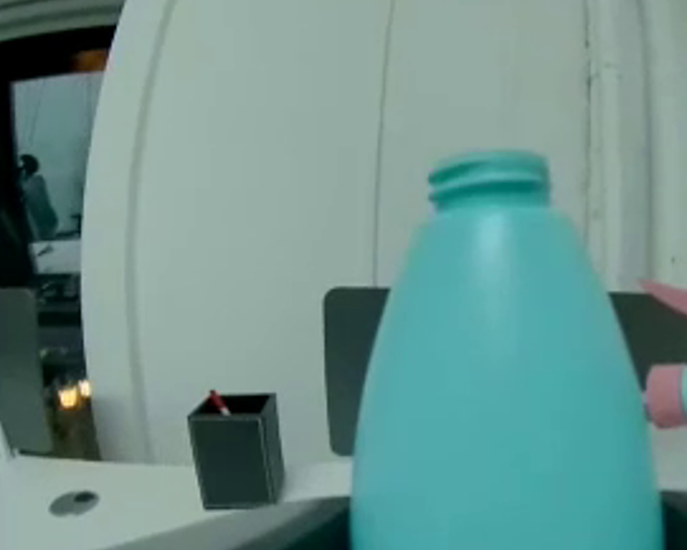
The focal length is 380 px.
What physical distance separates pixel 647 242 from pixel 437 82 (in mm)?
652

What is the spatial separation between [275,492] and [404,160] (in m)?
0.620

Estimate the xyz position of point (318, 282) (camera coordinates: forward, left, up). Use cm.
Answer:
(75.4, 4.8, -1.4)

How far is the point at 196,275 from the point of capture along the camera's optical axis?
745 millimetres

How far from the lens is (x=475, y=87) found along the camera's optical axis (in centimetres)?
76.7

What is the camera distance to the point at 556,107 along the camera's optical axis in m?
0.774

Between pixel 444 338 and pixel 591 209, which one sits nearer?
pixel 444 338

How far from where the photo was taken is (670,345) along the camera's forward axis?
1.561 feet

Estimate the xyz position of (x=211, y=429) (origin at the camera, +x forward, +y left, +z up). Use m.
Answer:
(0.414, 0.149, -0.161)

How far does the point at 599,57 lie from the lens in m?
0.711

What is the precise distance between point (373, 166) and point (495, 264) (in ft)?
2.420

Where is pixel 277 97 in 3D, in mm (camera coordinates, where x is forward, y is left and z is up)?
(752, 141, 340)

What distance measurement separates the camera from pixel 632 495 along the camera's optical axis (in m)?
0.042

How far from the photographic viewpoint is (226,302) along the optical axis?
0.747 metres

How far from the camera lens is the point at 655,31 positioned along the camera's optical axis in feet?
2.350

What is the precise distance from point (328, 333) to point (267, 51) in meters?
0.589

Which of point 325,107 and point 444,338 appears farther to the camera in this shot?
point 325,107

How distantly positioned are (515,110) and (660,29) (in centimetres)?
54.7

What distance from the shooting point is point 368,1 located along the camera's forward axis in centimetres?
76.0

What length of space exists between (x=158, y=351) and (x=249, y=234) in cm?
27.5
